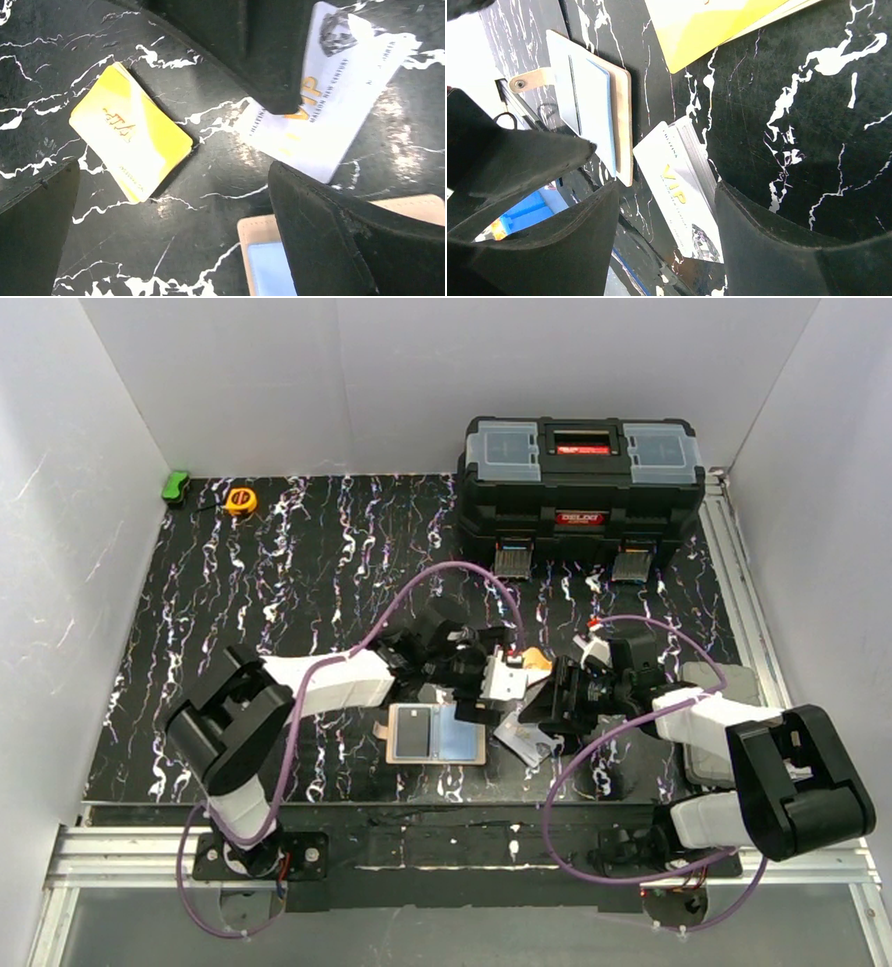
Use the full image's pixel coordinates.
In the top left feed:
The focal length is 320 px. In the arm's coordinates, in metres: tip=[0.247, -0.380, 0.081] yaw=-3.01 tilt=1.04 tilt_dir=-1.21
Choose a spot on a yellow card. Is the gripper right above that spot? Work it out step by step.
Yellow card: at (130, 140)
Where the gripper would land: (209, 168)
Gap right in the image ~ -0.052 m
Gap up in the image ~ 0.018 m
Image right, in the arm's axes = (cos(yaw), sin(yaw)) = (cos(-3.01), sin(-3.01)) = (-0.991, -0.131)
Image up, in the arm's axes = (-sin(yaw), cos(yaw)) = (0.131, -0.991)
Move = gap right * image right + gap up * image up = -0.052 * (-0.991, -0.131) + 0.018 * (0.131, -0.991) = (0.054, -0.011) m
Goal = tip + move = (0.247, -0.380) + (0.054, -0.011) = (0.301, -0.391) m
Distance to move = sqrt(0.054**2 + (-0.011)**2) = 0.055 m
Lined up (within 0.02 m)? 0.055 >= 0.02, so no
